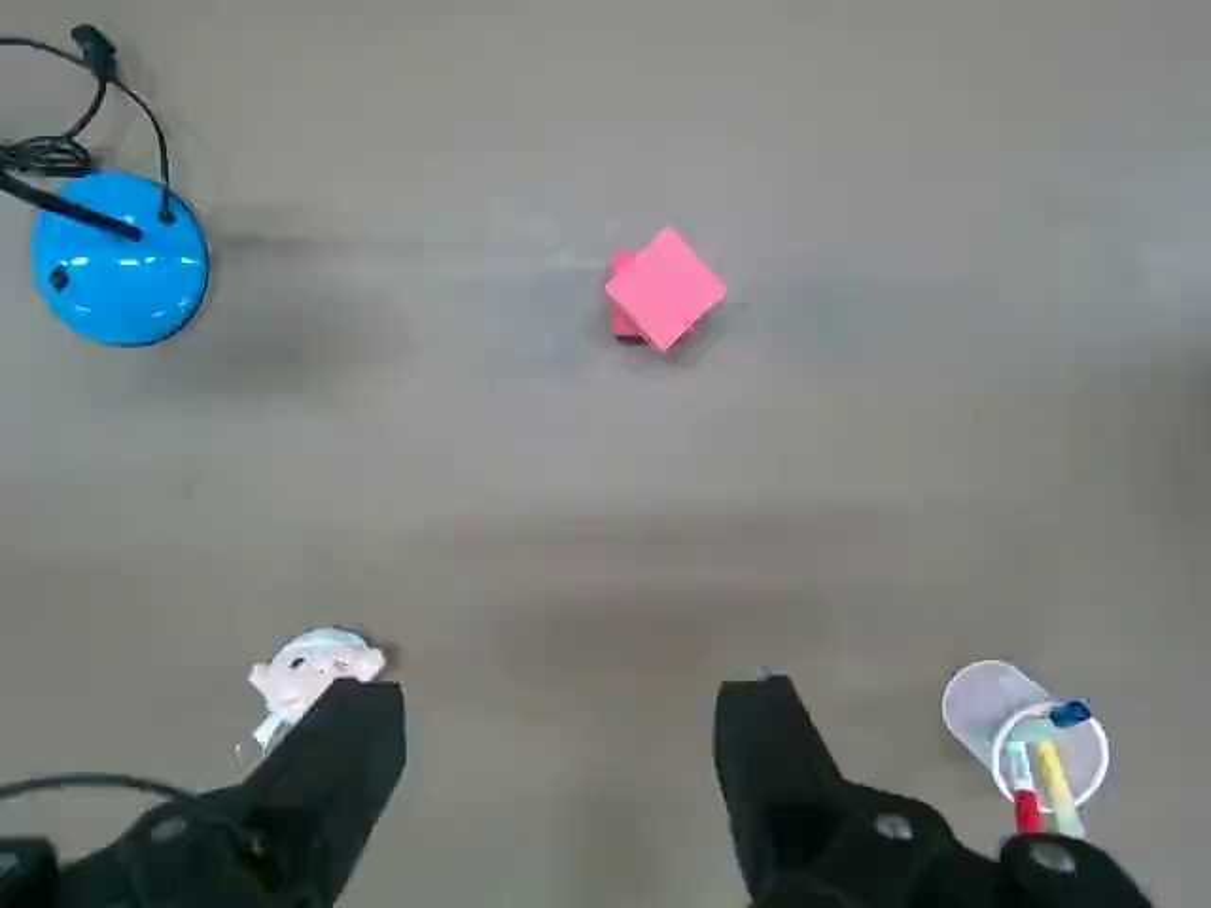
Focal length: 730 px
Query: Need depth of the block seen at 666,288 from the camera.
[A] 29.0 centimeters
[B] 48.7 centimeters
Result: B
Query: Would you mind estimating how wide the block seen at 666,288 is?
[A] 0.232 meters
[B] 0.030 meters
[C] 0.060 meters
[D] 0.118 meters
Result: C
